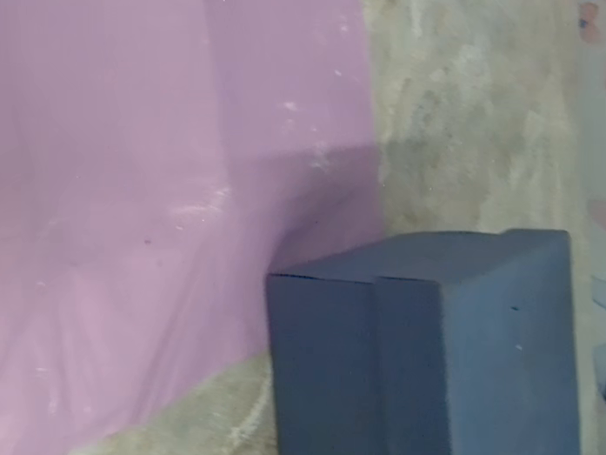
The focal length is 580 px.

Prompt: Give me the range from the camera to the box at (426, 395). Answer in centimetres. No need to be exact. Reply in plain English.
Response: Estimated at 23 centimetres.

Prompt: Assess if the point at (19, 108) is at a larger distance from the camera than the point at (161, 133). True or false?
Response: False

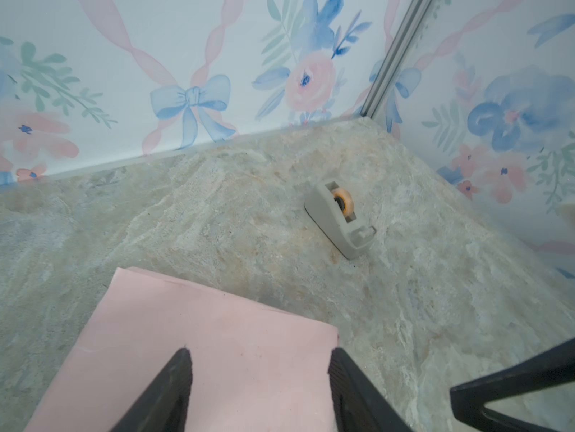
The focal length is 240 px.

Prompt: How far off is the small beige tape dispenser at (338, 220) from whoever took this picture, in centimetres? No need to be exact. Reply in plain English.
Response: 38 centimetres or so.

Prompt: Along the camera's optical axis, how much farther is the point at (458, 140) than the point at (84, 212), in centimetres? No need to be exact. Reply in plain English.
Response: The point at (458, 140) sits 29 centimetres further back.

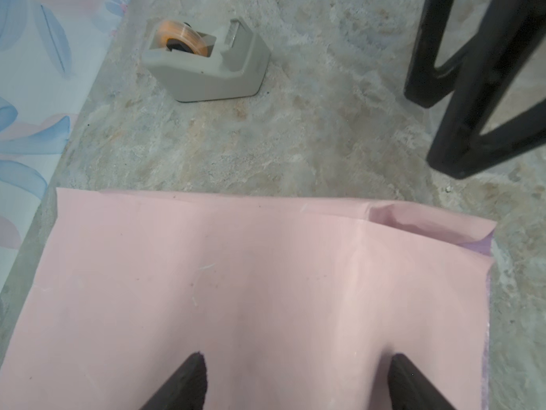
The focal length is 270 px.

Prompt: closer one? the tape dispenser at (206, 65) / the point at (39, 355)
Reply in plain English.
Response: The point at (39, 355) is in front.

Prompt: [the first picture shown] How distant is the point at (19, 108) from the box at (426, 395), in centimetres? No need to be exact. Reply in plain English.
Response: I get 17 centimetres.

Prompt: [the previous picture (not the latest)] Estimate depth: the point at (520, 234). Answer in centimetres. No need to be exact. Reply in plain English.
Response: Maybe 56 centimetres.

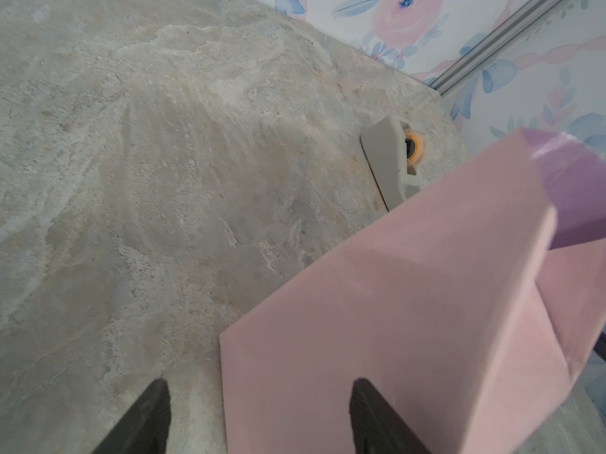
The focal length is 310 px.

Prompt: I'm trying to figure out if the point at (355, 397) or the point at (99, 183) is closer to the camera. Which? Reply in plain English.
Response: That's the point at (355, 397).

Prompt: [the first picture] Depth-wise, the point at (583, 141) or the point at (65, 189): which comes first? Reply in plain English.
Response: Should be the point at (65, 189).

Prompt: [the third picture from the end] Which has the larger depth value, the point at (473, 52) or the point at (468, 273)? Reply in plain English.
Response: The point at (473, 52) sits farther back.

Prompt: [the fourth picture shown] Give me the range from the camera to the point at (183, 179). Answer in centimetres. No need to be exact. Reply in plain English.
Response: About 24 centimetres.

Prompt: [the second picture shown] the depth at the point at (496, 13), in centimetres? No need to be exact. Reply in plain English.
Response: The camera is 51 centimetres from the point at (496, 13).

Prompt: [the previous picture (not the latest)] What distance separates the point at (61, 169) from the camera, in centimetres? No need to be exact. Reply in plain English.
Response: It's 39 centimetres away.

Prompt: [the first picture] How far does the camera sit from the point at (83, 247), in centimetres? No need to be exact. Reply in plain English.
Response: The point at (83, 247) sits about 18 centimetres away.

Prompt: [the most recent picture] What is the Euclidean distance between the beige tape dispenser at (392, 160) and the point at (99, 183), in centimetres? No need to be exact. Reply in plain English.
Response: Best guess: 33 centimetres.

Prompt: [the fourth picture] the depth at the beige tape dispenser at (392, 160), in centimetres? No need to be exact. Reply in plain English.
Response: Approximately 40 centimetres.

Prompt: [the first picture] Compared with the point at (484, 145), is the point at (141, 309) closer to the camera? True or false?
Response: True

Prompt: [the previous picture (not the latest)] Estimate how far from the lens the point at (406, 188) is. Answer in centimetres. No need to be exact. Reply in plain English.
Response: It's roughly 17 centimetres from the lens.

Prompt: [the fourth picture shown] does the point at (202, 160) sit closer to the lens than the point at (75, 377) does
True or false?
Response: False

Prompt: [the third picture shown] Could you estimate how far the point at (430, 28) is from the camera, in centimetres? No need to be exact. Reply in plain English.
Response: Estimated at 10 centimetres.

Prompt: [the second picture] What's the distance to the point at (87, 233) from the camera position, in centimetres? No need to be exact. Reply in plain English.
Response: Maybe 30 centimetres.

